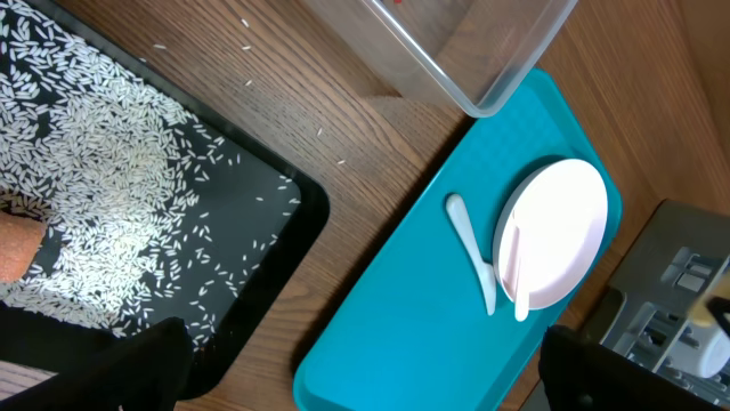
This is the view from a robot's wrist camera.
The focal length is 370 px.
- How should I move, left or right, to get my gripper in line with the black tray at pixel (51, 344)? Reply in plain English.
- Left for the black tray.
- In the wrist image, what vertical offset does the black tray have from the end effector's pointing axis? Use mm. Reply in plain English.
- Shift 111 millimetres down to line up.
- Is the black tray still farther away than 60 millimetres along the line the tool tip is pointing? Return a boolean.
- True
